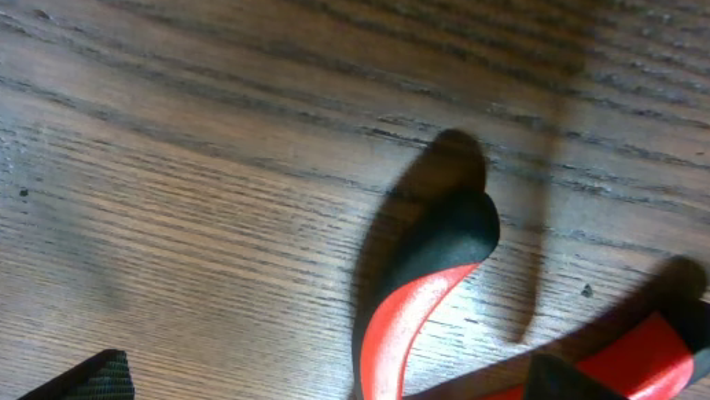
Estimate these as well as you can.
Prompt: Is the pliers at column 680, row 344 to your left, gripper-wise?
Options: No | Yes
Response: No

